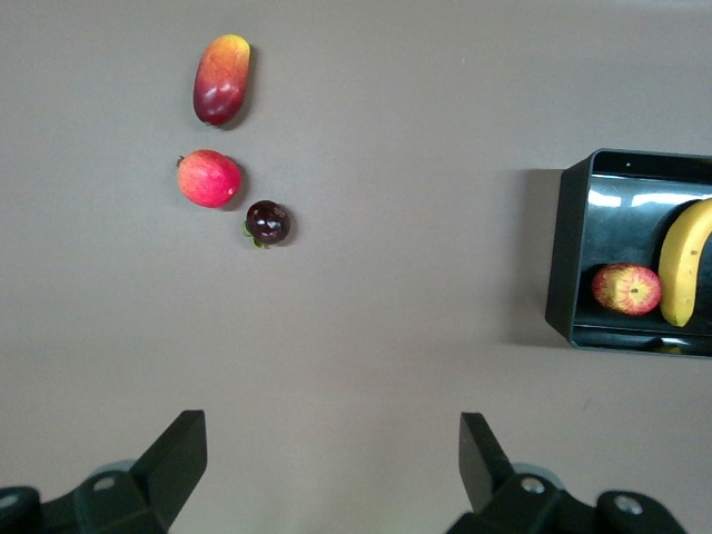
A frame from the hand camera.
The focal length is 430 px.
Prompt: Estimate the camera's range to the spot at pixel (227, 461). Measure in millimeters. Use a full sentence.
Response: Looking through the camera, the spot at pixel (227, 461) is about 669 mm away.

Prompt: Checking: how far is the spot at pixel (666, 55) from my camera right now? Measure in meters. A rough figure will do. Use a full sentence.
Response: In camera coordinates, the spot at pixel (666, 55) has a depth of 0.58 m.

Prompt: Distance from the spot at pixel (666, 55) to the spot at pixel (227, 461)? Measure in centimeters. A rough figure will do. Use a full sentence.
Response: The real-world distance between the spot at pixel (227, 461) and the spot at pixel (666, 55) is approximately 87 cm.

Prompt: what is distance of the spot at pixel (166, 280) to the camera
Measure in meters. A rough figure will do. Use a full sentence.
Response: Along the camera's viewing axis, the spot at pixel (166, 280) is 0.64 m out.

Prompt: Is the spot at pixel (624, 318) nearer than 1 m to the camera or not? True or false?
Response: True.

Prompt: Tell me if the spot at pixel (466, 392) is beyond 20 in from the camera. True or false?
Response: True.

